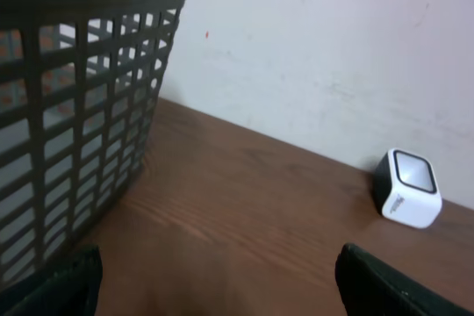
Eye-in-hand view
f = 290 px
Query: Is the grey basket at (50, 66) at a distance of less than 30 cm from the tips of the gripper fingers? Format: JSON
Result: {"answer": true}
